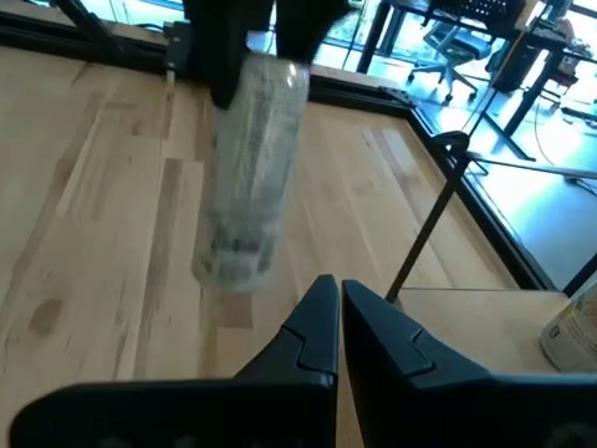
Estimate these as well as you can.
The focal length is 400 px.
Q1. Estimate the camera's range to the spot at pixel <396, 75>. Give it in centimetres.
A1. 352.4 centimetres

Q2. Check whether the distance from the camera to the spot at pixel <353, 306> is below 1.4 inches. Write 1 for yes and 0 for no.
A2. 0

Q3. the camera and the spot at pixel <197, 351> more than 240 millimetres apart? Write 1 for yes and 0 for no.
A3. 1

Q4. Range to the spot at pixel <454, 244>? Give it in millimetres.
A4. 497 millimetres

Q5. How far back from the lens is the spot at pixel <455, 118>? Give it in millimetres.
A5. 3302 millimetres

